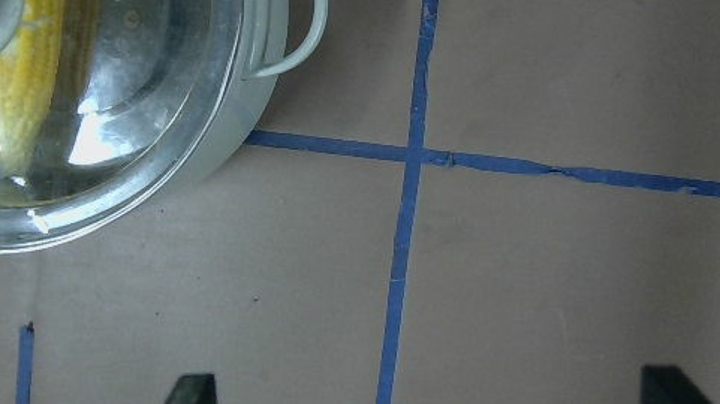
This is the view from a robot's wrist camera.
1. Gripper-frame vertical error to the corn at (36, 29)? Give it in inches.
It's 4 inches up.
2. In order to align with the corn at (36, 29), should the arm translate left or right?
Should be left.
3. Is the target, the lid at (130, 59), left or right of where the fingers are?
left
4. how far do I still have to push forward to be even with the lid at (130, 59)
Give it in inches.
That'd be 10 inches.
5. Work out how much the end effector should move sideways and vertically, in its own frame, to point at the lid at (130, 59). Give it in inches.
The gripper should go 6 inches left and 3 inches up.
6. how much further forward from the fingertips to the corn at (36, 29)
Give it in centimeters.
Looks like 22 centimeters.
